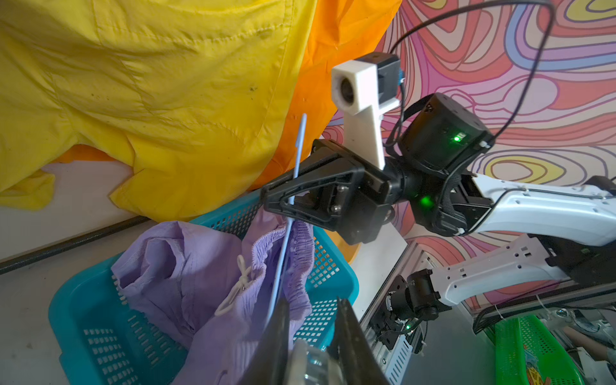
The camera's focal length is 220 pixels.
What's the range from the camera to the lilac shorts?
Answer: 0.280 m
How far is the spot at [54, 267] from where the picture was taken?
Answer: 0.294 m
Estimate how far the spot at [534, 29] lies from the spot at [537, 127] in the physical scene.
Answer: 0.209 m
